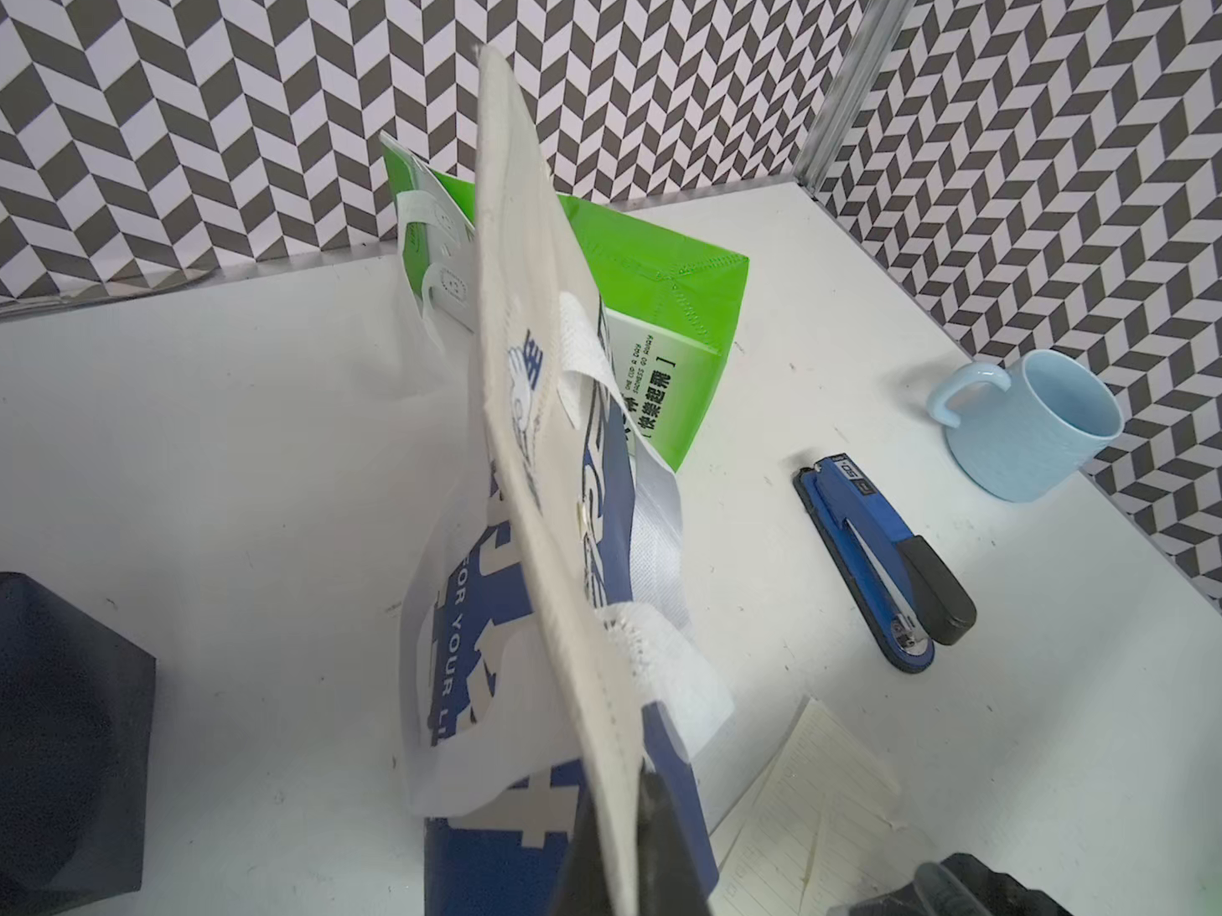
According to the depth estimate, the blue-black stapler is 378 mm from the camera.
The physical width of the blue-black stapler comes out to 55 mm.
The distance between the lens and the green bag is 365 mm.
